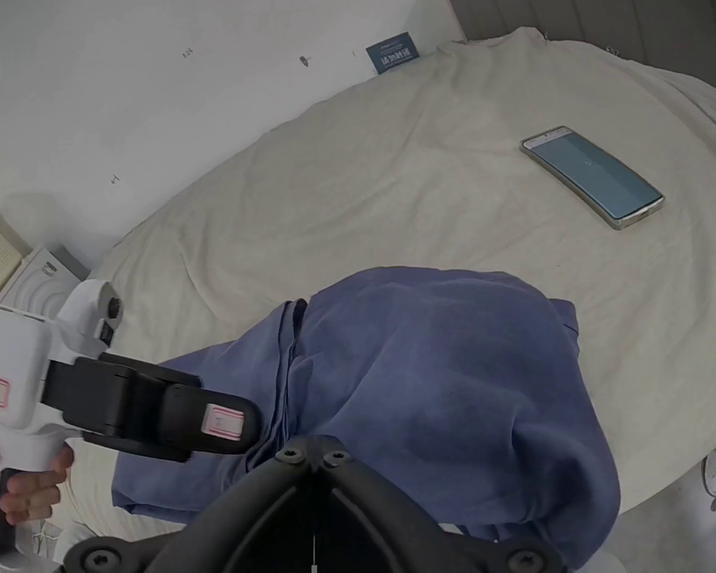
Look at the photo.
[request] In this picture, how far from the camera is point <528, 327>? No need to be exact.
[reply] About 144 millimeters.
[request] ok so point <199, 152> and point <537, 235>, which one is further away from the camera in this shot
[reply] Point <199, 152>.
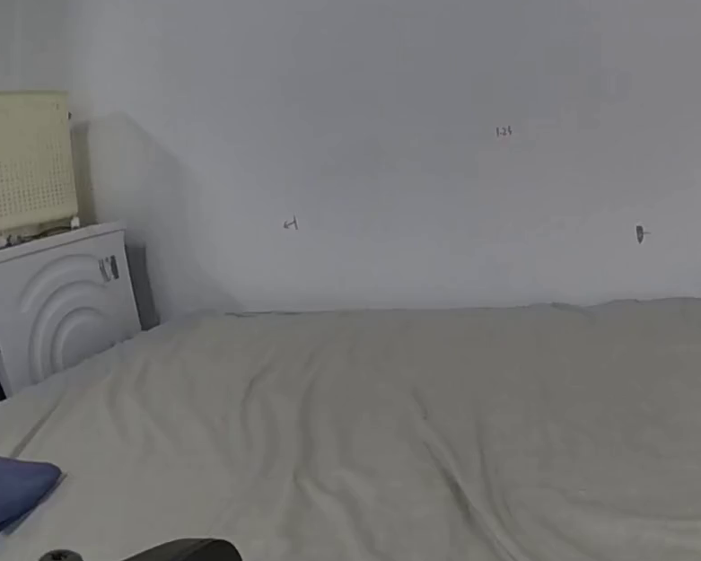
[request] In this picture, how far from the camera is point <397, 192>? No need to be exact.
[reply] About 1379 millimeters.
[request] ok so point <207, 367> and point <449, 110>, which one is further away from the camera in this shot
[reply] Point <449, 110>.
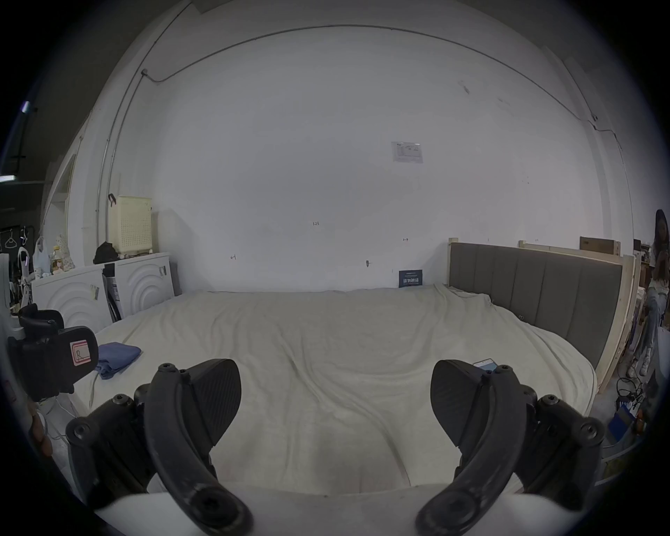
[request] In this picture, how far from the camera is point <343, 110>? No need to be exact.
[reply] About 1173 millimeters.
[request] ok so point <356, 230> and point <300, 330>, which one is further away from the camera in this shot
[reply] Point <356, 230>.
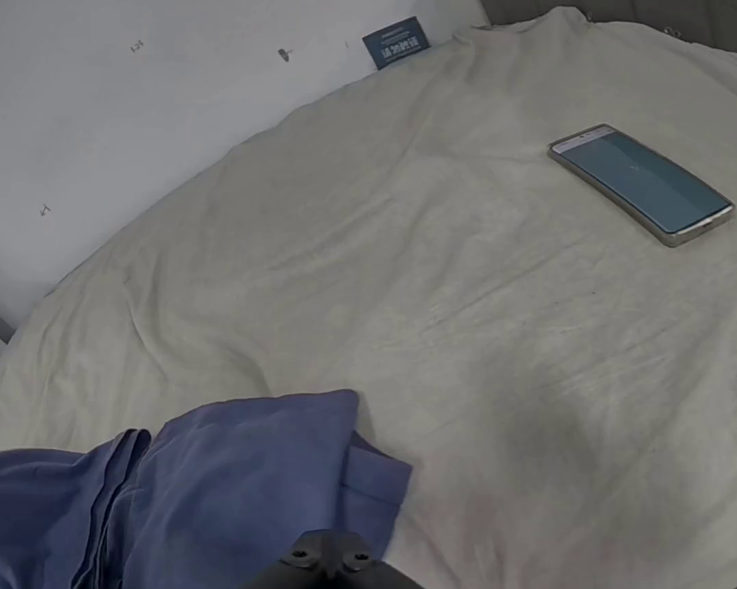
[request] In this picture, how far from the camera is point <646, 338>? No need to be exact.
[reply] About 178 millimeters.
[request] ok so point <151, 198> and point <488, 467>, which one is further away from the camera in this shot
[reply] Point <151, 198>.
